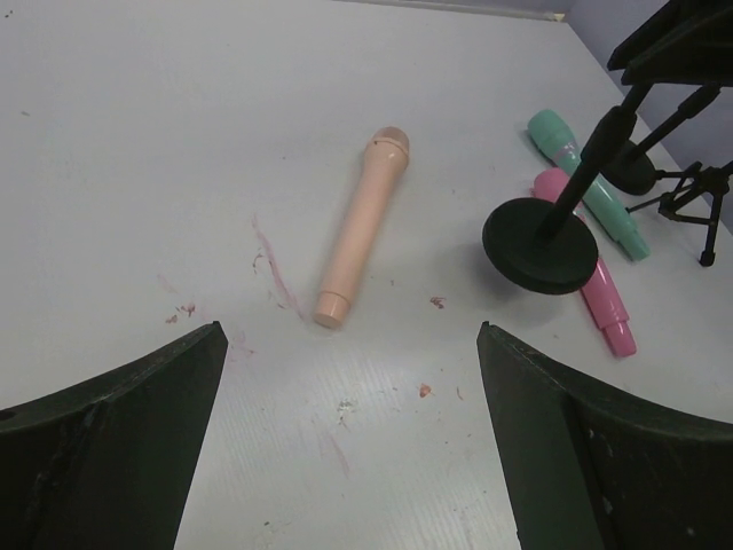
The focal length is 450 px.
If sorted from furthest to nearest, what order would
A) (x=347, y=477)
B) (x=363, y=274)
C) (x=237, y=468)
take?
1. (x=363, y=274)
2. (x=347, y=477)
3. (x=237, y=468)

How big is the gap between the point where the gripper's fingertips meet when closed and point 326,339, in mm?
245

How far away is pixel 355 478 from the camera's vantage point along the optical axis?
0.344 m

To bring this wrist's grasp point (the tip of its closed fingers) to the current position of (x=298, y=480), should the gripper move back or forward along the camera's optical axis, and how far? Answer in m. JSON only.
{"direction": "forward", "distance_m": 0.181}

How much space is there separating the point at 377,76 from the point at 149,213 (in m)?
0.350

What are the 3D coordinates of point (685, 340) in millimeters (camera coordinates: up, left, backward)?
(-74, -387, -543)

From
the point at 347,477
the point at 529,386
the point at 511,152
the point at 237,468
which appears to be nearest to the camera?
the point at 529,386

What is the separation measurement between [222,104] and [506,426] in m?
0.463

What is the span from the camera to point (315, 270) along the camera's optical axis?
418mm

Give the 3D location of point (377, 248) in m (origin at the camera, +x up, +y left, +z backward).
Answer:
(0.033, -0.008, -0.454)

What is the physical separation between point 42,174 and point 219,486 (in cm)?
29.5

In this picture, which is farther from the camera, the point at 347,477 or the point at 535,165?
the point at 535,165

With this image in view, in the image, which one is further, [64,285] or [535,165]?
[535,165]

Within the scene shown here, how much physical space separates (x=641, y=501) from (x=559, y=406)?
0.026 m

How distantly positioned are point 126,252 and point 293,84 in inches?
11.17

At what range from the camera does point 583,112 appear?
0.717m

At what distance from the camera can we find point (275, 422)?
34.4 centimetres

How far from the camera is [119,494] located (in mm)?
89

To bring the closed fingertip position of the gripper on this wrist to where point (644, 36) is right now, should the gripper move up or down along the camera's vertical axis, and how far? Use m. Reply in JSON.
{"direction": "up", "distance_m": 0.171}

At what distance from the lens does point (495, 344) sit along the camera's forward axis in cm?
13.2

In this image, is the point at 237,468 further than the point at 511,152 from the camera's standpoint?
No

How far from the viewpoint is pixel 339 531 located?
0.323m

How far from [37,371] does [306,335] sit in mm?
193

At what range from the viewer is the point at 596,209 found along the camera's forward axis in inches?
22.97

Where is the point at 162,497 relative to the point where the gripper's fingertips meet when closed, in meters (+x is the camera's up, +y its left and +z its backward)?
(-0.033, 0.043, 0.043)

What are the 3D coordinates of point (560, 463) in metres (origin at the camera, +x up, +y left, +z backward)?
(-0.036, -0.037, -0.087)

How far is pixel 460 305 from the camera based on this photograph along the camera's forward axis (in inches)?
17.91
